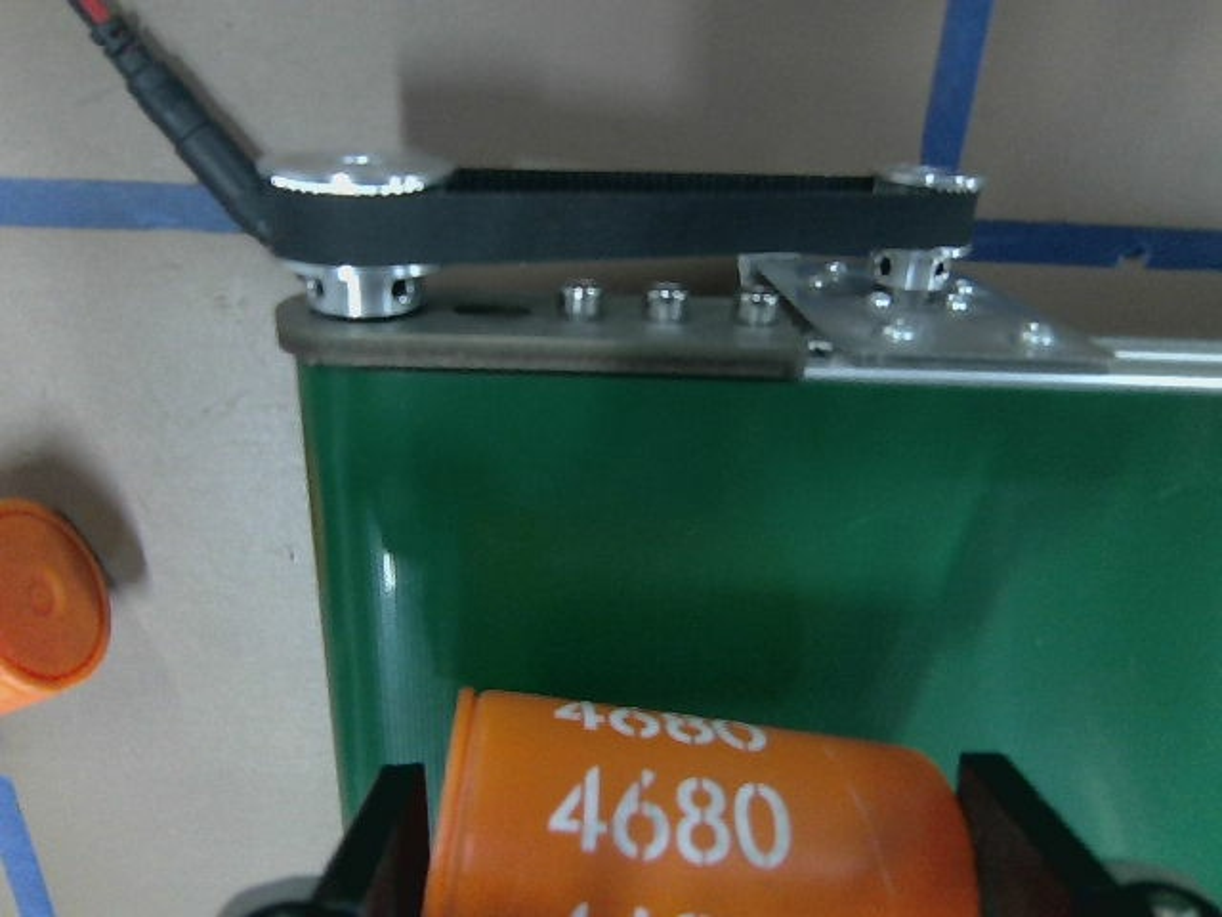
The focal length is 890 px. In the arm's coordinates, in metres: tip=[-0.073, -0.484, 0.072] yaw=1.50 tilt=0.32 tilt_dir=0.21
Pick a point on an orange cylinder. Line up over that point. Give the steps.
Orange cylinder: pixel (697, 824)
Spot straight below the gripper: (675, 734)
Gap right in the picture ≈ -0.002 m
Gap up in the picture ≈ 0.018 m (measured in the arm's xy plane; from this camera angle, the point appears below the landing spot)
Picture right, in the arm's axes = (cos(yaw), sin(yaw)) = (cos(1.50), sin(1.50)) = (0.071, 0.997)
Picture up, in the arm's axes = (-sin(yaw), cos(yaw)) = (-0.997, 0.071)
Move = gap right × picture right + gap up × picture up = -0.002 × (0.071, 0.997) + 0.018 × (-0.997, 0.071) = (-0.018, -0.001) m
Target = tip + move = (-0.073, -0.484) + (-0.018, -0.001) = (-0.091, -0.485) m
Distance to move = √((-0.018)² + (-0.001)²) = 0.018 m
Lined up to begin with (within 0.02 m)? 0.018 < 0.02, so yes
